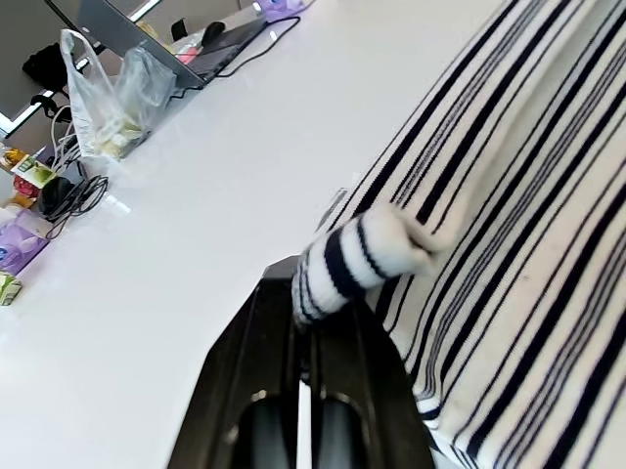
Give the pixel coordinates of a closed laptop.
Not found.
What's the distance to the plastic bag at (107, 106) from the camera position in inches? No need to be exact. Number only.
23
